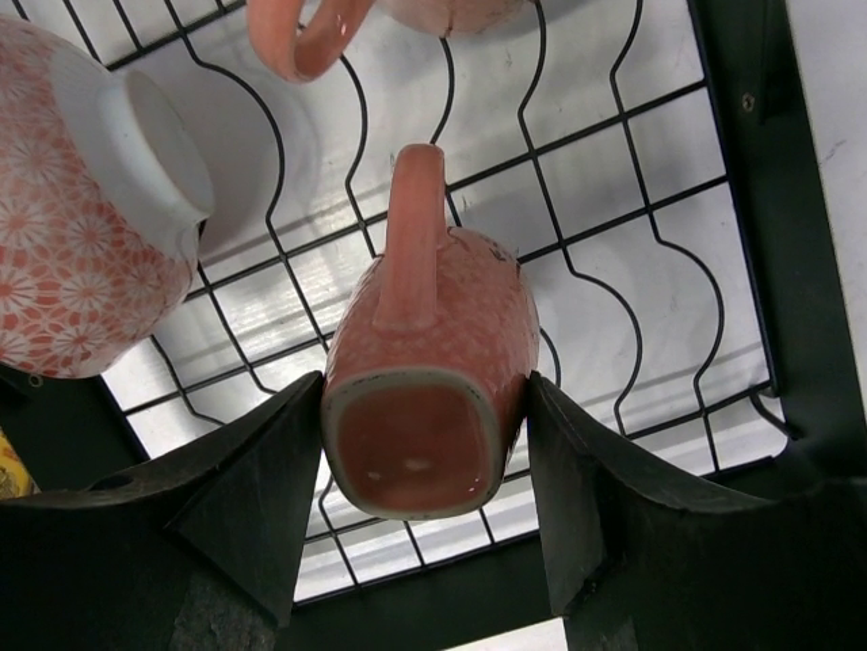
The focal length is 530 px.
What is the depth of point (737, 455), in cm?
24.0
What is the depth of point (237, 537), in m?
0.085
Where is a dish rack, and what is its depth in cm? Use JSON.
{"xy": [571, 115], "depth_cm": 20.9}
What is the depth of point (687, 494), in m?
0.070
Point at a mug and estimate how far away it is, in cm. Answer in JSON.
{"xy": [435, 351], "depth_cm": 11.8}
